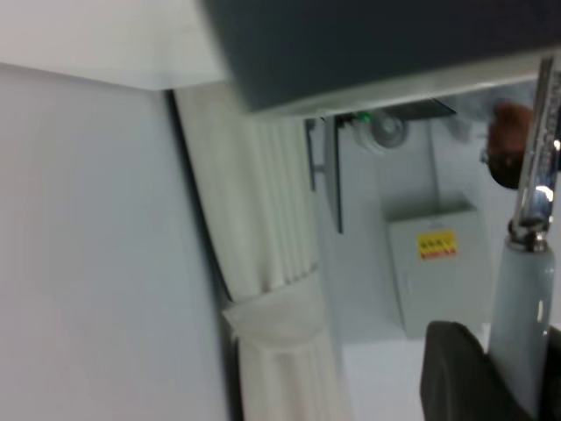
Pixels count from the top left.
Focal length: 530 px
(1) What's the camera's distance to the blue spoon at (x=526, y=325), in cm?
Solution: Approximately 10.6 cm.
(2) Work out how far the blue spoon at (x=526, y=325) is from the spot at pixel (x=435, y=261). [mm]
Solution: Approximately 3852 mm.
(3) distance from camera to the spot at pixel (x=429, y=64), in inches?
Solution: Approximately 4.6 in.
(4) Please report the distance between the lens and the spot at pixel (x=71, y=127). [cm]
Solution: Approximately 51.3 cm.
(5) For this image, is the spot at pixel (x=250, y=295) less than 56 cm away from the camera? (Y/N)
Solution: N.
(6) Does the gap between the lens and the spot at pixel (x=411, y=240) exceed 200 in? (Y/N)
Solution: N.
